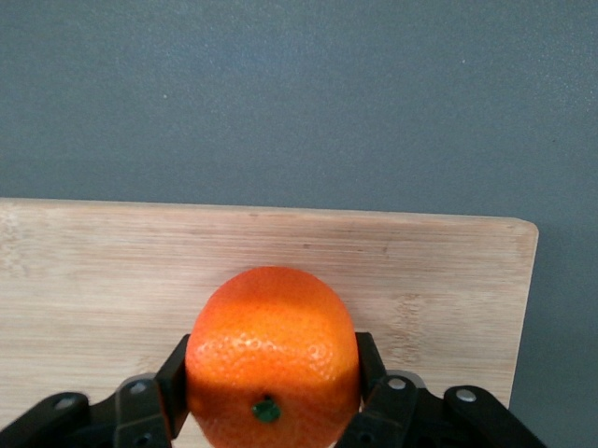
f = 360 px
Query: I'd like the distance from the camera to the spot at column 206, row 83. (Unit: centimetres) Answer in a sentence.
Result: The spot at column 206, row 83 lies at roughly 16.4 cm from the camera.
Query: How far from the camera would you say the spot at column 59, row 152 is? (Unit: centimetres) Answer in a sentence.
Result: The camera sees the spot at column 59, row 152 at a depth of 17.0 cm.
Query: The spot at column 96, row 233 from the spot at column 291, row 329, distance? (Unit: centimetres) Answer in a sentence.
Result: The vector from the spot at column 96, row 233 to the spot at column 291, row 329 has a length of 10.6 cm.
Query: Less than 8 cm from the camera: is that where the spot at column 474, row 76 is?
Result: no
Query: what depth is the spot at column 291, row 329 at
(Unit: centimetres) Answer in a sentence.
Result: The spot at column 291, row 329 lies at roughly 12.1 cm from the camera.
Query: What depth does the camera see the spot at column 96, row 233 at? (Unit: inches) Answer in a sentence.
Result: In this image, the depth of the spot at column 96, row 233 is roughly 6.5 in.
